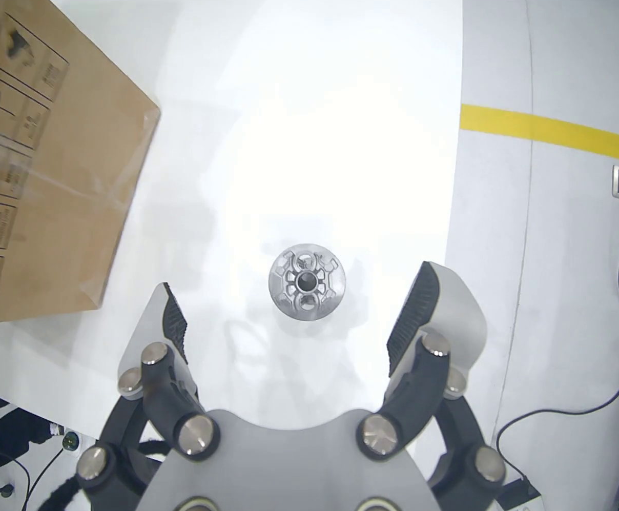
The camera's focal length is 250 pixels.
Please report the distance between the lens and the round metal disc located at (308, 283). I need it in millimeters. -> Its depth is about 188 mm.
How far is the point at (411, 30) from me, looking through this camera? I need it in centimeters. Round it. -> Looks like 25 cm.
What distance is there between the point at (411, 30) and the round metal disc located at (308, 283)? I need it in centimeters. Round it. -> Roughly 29 cm.
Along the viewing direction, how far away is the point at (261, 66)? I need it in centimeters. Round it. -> Roughly 26 cm.
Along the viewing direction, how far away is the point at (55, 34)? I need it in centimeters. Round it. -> About 14 cm.
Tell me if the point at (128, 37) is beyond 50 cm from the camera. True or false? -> false
